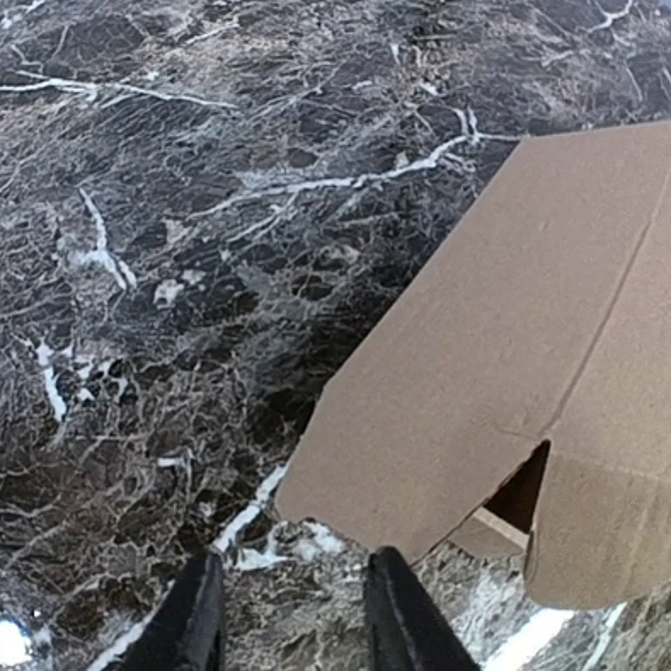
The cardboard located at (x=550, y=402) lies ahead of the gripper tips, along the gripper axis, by 5.3 centimetres.
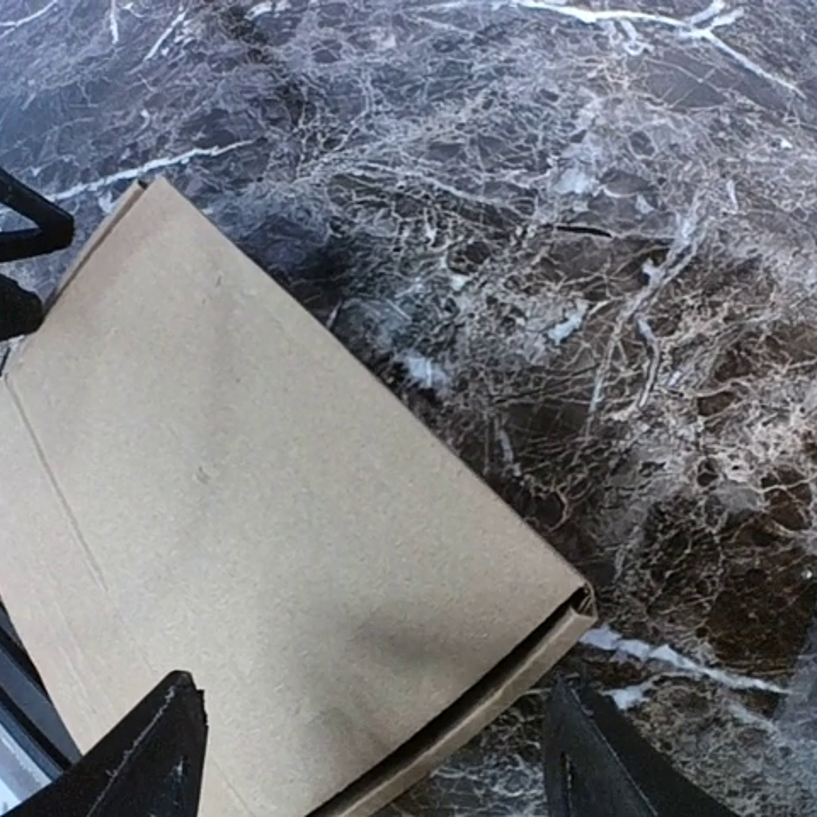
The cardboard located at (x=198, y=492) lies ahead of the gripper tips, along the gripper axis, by 5.3 centimetres.
